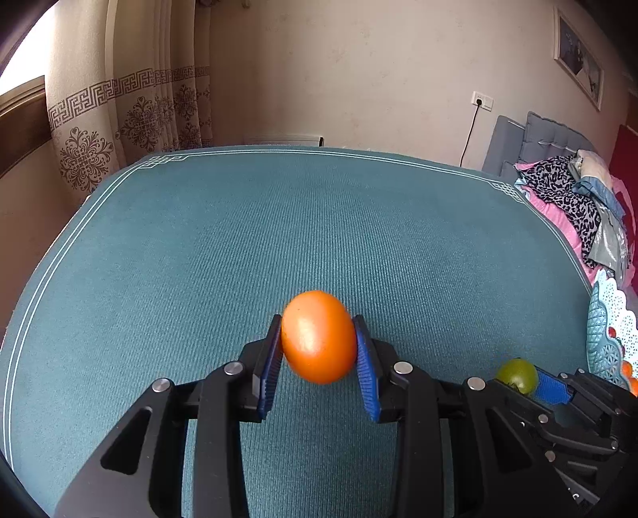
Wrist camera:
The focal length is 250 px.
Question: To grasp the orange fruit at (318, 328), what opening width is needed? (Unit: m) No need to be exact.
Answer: Roughly 0.03 m.

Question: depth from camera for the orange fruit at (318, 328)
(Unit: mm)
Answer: The depth is 99 mm.

